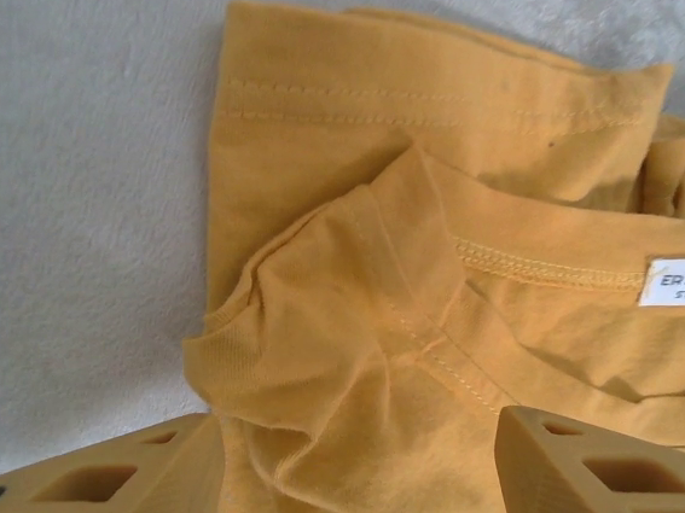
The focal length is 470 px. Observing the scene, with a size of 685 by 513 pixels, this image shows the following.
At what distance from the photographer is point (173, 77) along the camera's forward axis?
0.100 metres

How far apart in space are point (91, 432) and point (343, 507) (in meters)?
0.058

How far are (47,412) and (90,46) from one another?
0.243 feet

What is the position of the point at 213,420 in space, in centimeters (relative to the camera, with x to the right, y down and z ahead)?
(-2.5, 3.1, 9.0)

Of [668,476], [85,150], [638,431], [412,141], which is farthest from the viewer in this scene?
[638,431]

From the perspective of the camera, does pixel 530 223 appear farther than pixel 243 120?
Yes

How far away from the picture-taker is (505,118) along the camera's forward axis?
13.2 centimetres

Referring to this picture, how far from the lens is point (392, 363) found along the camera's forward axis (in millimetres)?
117

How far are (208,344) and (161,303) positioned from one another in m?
0.017

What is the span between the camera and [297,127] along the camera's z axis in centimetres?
10.5

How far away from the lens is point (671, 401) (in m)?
0.157

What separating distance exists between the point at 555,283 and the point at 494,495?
6.3 centimetres

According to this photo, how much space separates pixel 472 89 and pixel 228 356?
0.294ft

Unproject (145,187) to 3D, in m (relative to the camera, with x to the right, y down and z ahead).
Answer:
(-0.042, -0.015, 0.100)

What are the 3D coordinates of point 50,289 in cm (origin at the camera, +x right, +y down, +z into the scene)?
(-5.8, 0.6, 9.4)

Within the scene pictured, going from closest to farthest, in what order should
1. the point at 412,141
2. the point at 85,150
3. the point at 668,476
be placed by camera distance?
the point at 668,476 → the point at 85,150 → the point at 412,141

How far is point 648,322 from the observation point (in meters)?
0.155

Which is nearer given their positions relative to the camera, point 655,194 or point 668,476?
point 668,476

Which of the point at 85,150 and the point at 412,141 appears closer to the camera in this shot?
the point at 85,150

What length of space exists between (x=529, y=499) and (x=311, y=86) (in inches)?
3.58

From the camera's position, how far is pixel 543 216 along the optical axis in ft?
0.439

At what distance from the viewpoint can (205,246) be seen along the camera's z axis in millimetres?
108

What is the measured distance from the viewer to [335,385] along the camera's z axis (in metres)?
0.104
